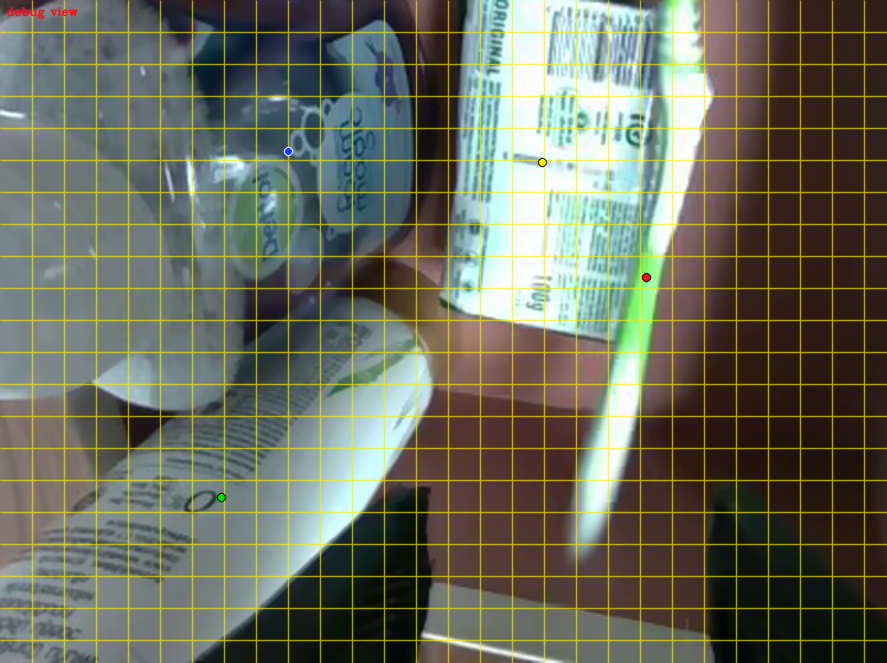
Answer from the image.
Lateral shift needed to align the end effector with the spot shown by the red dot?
right: 25 mm
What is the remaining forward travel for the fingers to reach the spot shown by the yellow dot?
about 101 mm
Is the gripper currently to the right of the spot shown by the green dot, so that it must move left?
yep
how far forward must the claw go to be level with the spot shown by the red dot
about 95 mm
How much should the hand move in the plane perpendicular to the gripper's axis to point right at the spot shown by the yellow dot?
left: 1 mm / up: 16 mm
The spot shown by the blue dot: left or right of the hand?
left
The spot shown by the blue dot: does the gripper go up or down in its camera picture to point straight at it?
up
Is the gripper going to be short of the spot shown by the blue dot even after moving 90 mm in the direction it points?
nope
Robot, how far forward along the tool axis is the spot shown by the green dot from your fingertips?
about 36 mm
